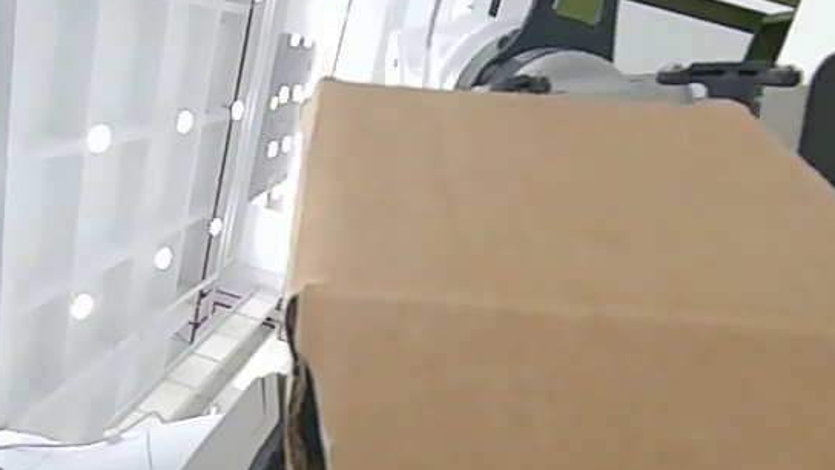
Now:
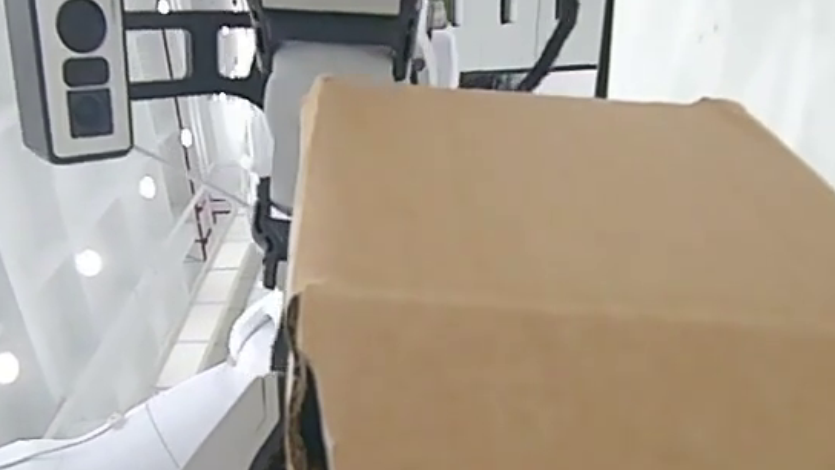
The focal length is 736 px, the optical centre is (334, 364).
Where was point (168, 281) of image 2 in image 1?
[148, 350]
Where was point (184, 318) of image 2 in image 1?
[151, 390]
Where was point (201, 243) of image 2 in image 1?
[193, 327]
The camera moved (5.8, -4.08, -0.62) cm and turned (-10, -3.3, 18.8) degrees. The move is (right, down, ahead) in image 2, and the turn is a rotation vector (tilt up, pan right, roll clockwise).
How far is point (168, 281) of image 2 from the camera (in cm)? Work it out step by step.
In image 1: (148, 350)
Lens distortion: small
With the camera's turn undone = (148, 350) rotated by (10, 3.3, -18.8) degrees = (174, 277)
Parallax in x = 174 - 168 = 6 px, too small to triangulate
Estimated depth ≈ 661.7 cm
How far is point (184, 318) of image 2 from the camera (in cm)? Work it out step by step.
In image 1: (151, 390)
Lens distortion: small
With the camera's turn undone = (151, 390) rotated by (10, 3.3, -18.8) degrees = (191, 314)
Parallax in x = 191 - 184 = 7 px, too small to triangulate
Estimated depth ≈ 677.3 cm
